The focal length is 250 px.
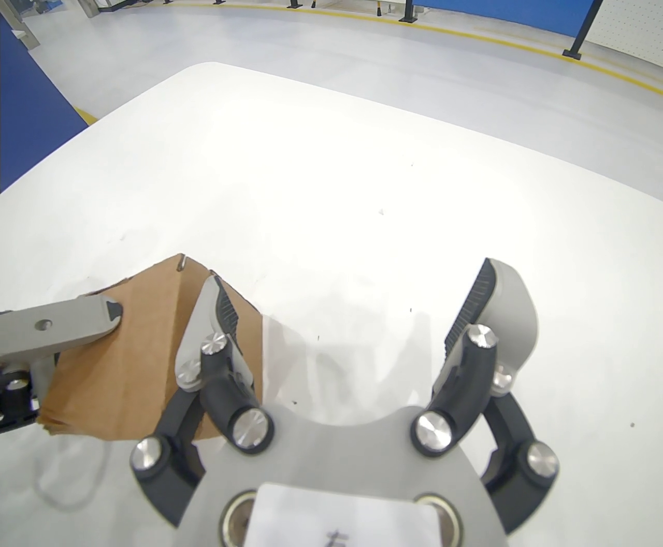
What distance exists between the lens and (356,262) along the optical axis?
0.230 metres

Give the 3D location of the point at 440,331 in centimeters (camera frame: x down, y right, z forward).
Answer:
(5.7, 8.3, 19.5)

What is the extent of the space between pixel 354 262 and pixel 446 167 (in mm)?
169

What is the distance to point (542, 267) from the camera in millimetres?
217

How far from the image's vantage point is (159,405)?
0.106 m

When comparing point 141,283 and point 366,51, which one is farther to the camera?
point 366,51

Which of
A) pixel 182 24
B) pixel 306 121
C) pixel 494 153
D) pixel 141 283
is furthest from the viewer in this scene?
pixel 182 24

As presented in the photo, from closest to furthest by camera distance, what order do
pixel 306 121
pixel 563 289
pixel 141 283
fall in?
pixel 141 283 < pixel 563 289 < pixel 306 121

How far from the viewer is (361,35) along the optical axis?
2.193 metres

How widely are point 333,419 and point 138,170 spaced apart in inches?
15.08

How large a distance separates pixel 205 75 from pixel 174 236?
39.1 cm

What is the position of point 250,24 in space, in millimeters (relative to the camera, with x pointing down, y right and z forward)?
(-2592, -939, 2594)

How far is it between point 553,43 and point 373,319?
308.0 cm

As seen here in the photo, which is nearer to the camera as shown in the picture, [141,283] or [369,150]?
[141,283]

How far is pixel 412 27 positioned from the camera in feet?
7.299

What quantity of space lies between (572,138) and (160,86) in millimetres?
1900

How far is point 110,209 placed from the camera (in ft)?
0.934

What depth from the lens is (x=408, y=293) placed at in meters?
0.212

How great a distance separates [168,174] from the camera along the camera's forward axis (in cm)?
31.0

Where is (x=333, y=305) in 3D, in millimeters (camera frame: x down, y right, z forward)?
(39, 0, 211)

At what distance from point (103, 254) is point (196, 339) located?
0.857 ft

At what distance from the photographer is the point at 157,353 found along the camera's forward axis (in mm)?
117

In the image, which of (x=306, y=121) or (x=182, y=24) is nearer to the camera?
(x=306, y=121)
